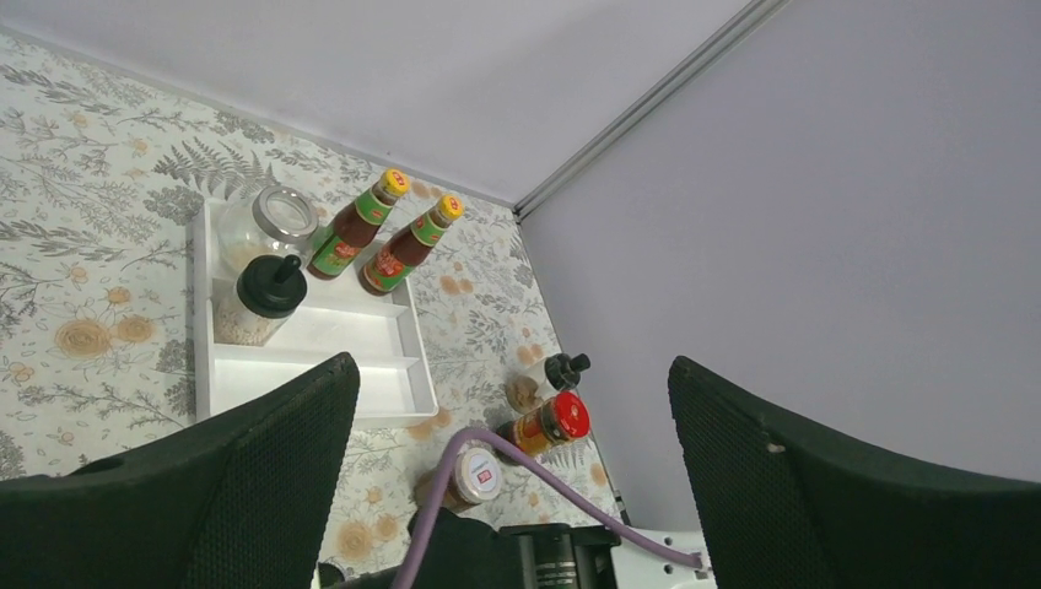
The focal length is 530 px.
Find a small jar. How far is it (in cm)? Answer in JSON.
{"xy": [258, 303], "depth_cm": 50.5}
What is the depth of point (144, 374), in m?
0.50
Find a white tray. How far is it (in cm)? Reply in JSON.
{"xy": [345, 319], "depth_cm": 69.7}
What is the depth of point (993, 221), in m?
0.67
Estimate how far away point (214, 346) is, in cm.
53.6
